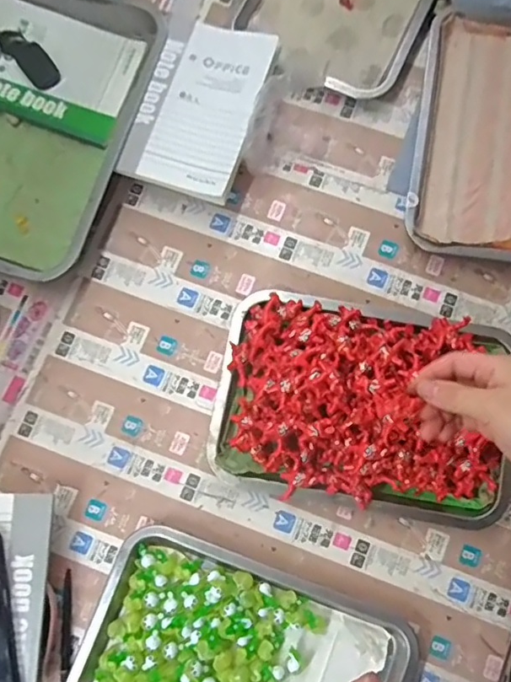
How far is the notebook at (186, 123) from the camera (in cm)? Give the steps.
Edges: (223, 28), (168, 189)
Real size ≈ 18.4 cm
Size in the image = sqrt((223 - 168)^2 + (189 - 28)^2) = 170 px
Focal length ≈ 540 px
Distance from the camera = focal length * real size / size in the image = 540 * 18.4 / 170 = 58.4 cm
